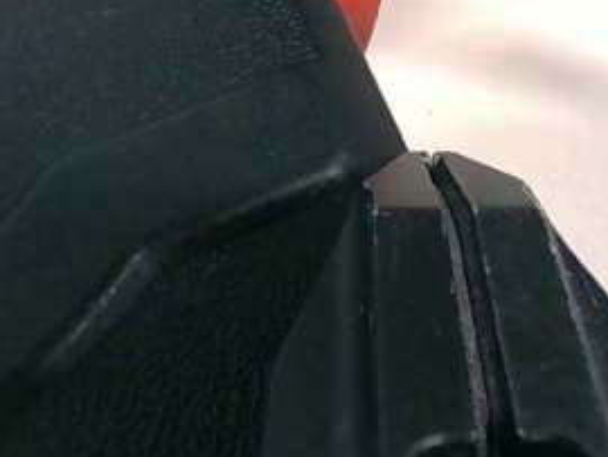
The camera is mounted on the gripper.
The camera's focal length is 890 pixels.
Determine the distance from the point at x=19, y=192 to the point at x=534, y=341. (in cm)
Estimated: 5.9 centimetres.

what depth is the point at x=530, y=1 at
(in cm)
17.5 centimetres from the camera.

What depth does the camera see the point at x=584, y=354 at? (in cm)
6.5 centimetres or so.

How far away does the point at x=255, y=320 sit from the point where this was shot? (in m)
The camera is 0.091 metres from the point at x=255, y=320.

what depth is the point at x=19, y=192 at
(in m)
About 0.098 metres.

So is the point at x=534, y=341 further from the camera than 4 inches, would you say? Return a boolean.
false

